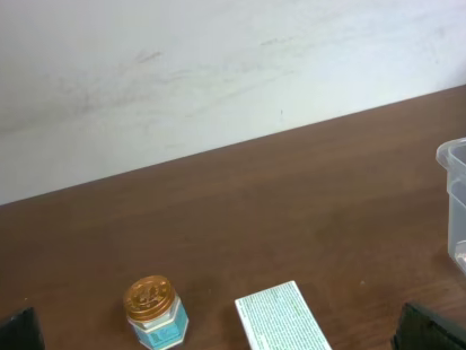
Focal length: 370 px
- For my lab report, what is the width of the small gold-lidded jar near column 151, row 302 in cm? A rough figure will do. Tell me briefly.
- Something like 4 cm.
- Give me a length estimate for the small gold-lidded jar near column 151, row 302. In cm, please. A rough figure will do. Tell me briefly.
- Somewhere around 6 cm.
- Tell me the distance from the viewpoint to the small gold-lidded jar near column 151, row 302. In cm, please. A rough figure will do. Answer in a sentence.
- The small gold-lidded jar near column 151, row 302 sits about 28 cm away.
